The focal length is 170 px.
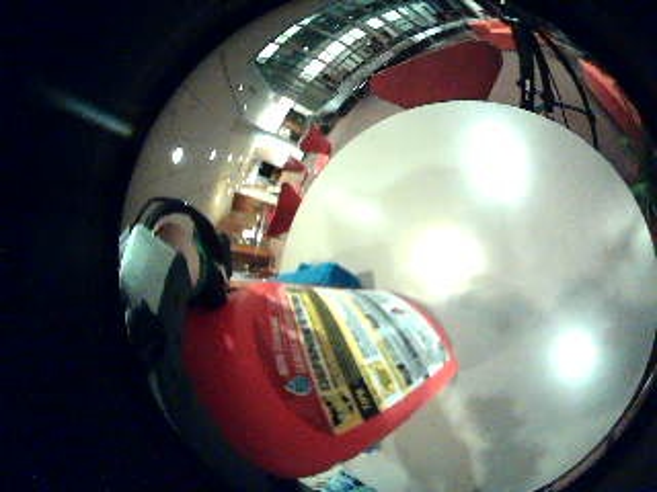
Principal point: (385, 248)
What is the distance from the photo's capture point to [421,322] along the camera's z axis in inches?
4.79
